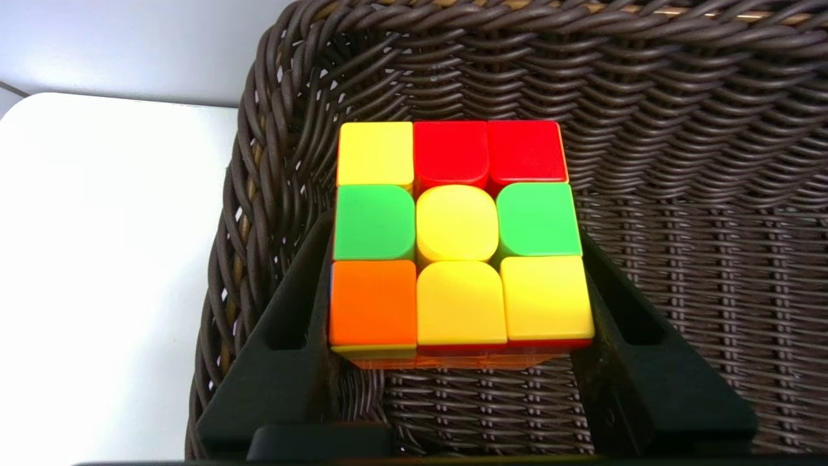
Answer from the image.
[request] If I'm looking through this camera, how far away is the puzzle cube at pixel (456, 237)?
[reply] 0.098 m
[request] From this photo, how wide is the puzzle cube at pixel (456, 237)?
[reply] 0.019 m
